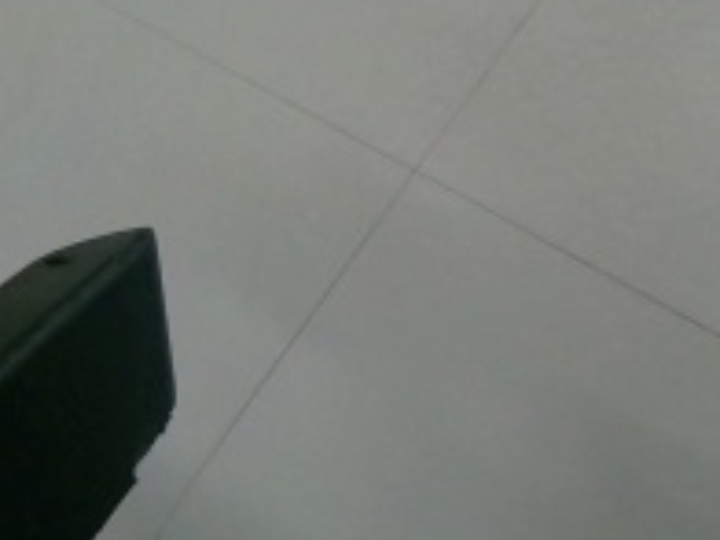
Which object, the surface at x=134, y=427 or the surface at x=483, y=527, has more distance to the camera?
surface at x=483, y=527
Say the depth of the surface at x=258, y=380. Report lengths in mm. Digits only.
179
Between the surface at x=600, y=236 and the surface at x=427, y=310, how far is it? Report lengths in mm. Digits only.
41
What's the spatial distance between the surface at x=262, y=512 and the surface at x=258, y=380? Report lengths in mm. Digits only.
27
